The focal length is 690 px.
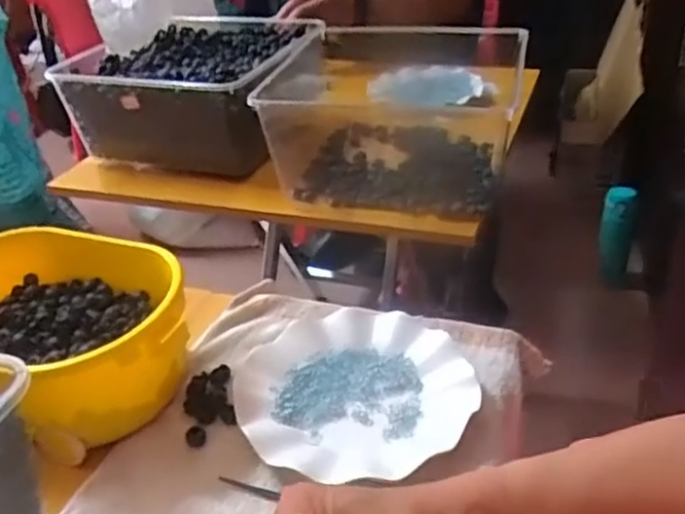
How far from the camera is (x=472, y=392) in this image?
531 millimetres

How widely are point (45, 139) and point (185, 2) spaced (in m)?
1.324

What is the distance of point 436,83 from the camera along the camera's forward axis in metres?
1.136

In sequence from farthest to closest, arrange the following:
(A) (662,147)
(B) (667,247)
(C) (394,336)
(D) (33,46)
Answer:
(D) (33,46) > (A) (662,147) > (B) (667,247) > (C) (394,336)

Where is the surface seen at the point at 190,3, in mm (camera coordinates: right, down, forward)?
(-319, -532, 1451)

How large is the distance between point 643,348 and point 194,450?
1190mm

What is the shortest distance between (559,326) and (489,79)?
23.21 inches

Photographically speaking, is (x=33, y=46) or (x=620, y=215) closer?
(x=620, y=215)

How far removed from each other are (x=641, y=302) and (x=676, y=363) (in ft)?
0.510

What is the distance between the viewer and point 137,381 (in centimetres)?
50.5

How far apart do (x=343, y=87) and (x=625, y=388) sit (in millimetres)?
853

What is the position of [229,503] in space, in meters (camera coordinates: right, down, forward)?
(-0.079, 0.172, 0.481)

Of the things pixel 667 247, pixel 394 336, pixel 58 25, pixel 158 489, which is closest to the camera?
pixel 158 489

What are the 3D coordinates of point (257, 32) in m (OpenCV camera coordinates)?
(-0.132, -0.348, 1.074)

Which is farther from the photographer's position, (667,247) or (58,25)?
(58,25)

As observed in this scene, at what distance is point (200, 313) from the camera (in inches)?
28.01

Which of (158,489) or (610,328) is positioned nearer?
(158,489)

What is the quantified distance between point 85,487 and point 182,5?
1.185 meters

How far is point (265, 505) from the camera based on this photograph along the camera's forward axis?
48.5cm

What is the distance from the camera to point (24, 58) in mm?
2474

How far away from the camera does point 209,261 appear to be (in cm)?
175.7

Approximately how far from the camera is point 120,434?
0.521 meters

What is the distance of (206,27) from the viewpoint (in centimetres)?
109.1
